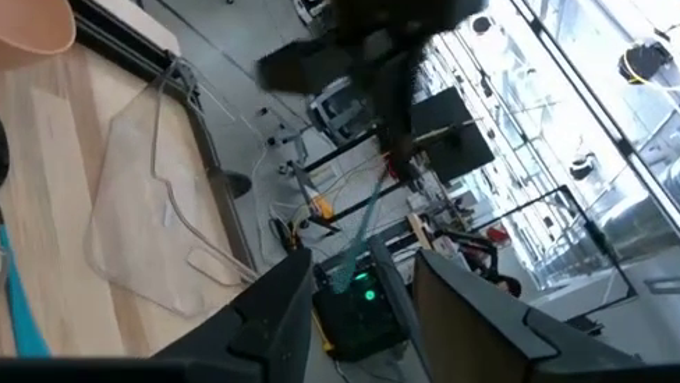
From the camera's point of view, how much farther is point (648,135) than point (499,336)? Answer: 3.66 m
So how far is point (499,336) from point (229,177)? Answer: 0.62 m
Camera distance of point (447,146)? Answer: 3.49 m
